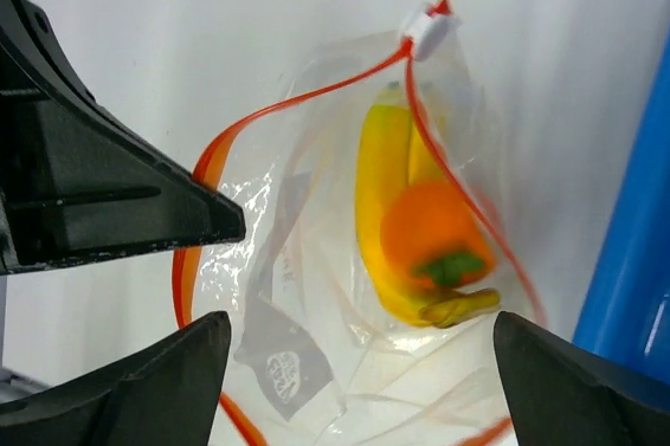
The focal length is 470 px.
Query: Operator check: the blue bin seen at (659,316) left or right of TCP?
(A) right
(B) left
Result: A
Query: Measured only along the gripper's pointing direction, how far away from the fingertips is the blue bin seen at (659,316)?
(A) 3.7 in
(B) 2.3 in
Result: A
